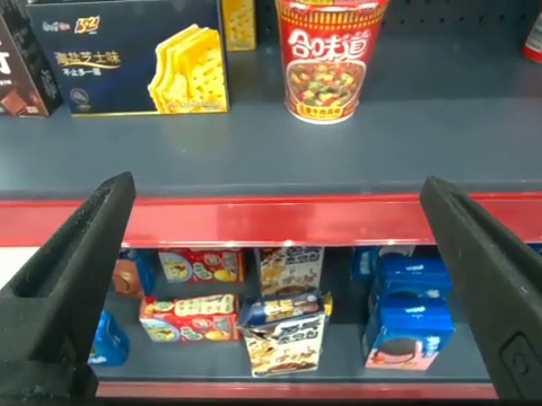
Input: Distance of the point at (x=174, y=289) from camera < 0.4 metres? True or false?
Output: false
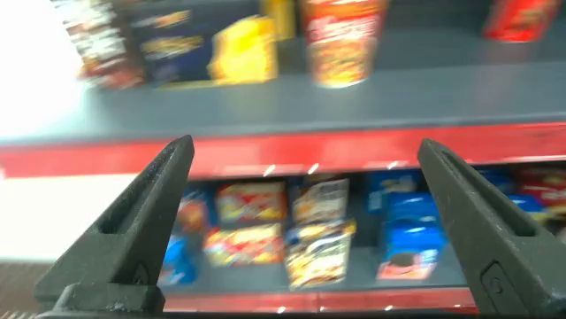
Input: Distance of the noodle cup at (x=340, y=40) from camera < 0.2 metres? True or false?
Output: false
